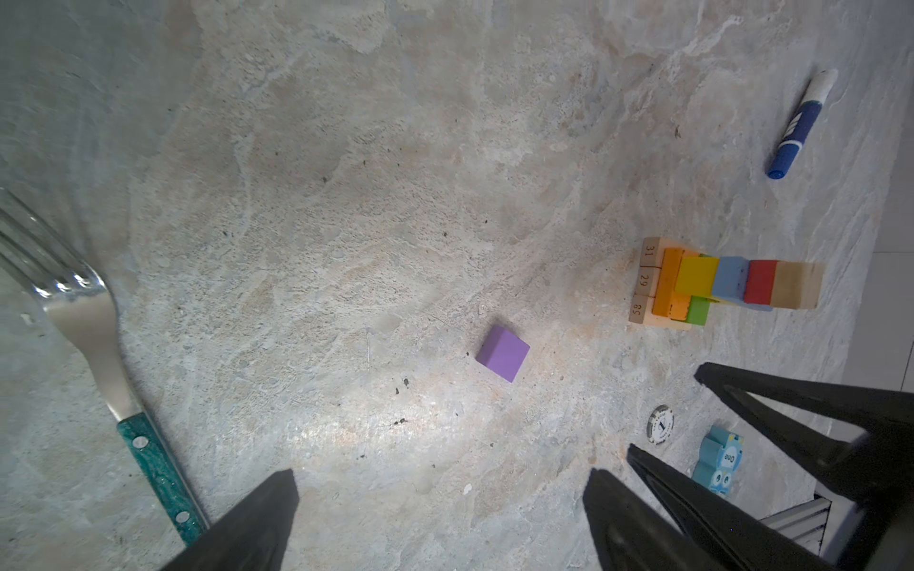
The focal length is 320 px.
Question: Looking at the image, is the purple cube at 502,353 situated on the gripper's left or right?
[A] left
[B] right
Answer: B

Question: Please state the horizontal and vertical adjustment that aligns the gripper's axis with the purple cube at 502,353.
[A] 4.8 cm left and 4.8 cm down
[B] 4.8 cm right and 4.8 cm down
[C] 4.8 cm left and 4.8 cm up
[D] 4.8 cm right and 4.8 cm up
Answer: B

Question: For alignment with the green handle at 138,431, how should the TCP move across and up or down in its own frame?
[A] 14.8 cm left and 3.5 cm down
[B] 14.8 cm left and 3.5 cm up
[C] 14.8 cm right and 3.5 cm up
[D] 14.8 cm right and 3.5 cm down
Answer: A

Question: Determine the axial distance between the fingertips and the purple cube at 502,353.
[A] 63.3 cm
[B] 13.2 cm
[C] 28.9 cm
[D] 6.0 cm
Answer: B

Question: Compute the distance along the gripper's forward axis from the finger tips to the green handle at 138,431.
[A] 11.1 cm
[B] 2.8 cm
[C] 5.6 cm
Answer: C

